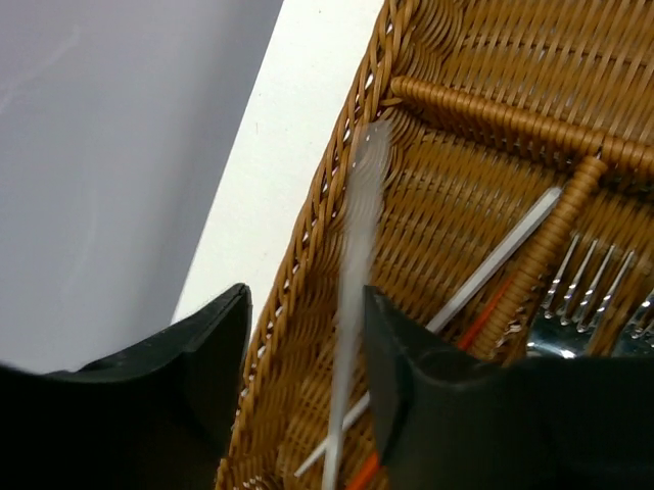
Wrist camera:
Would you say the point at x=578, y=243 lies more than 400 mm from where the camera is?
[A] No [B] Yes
[A] No
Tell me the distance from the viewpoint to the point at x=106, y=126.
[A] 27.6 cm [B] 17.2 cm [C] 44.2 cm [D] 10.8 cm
[A] 27.6 cm
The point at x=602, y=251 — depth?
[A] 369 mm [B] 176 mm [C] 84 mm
[B] 176 mm
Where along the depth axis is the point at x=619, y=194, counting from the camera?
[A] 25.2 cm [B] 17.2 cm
[B] 17.2 cm
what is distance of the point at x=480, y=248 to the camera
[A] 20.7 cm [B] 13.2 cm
[A] 20.7 cm
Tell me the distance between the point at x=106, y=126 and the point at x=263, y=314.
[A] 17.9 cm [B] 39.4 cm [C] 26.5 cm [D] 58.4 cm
[A] 17.9 cm
